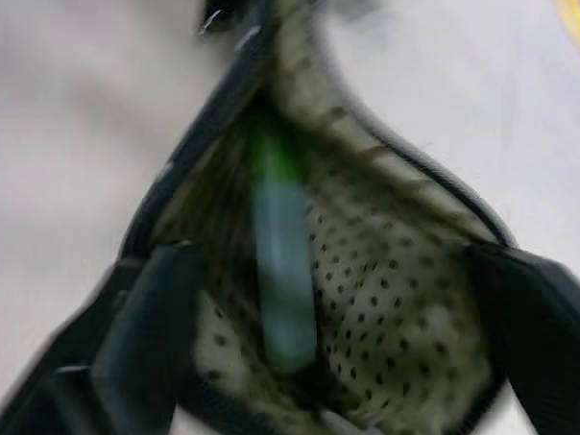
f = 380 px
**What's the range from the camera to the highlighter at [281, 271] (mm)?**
137

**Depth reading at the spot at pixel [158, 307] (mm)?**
68

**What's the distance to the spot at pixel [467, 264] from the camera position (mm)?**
93

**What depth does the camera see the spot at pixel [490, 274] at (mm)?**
87

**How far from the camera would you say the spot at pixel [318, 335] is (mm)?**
146

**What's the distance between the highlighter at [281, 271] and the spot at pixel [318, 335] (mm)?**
31

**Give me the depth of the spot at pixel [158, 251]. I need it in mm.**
81

